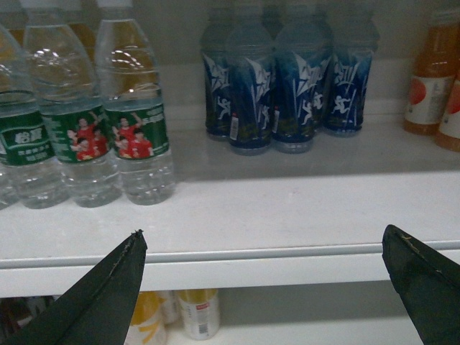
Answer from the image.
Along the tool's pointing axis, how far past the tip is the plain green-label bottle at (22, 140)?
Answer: 212 mm.
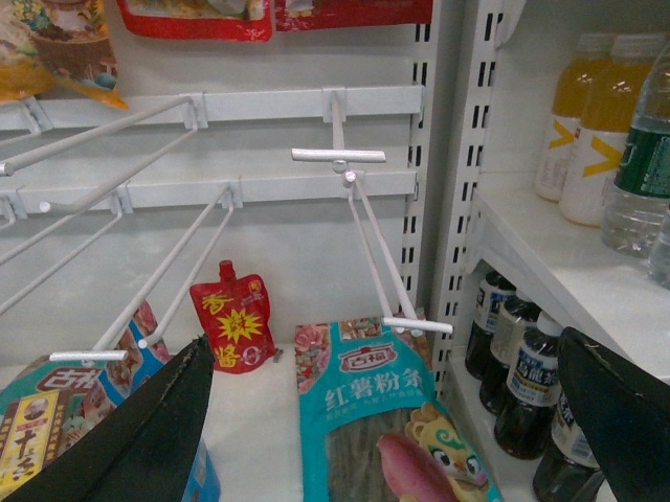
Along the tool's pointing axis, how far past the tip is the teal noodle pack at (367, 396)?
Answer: 283 mm.
